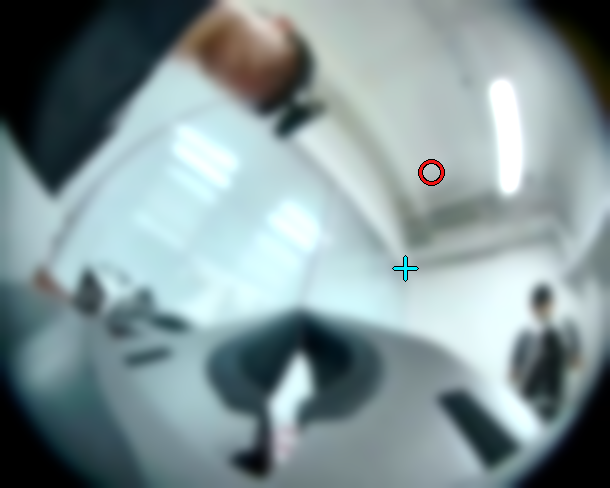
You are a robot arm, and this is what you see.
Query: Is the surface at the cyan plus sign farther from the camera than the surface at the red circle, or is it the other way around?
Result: surface at the cyan plus sign
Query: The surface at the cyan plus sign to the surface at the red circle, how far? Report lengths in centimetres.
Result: 150.2
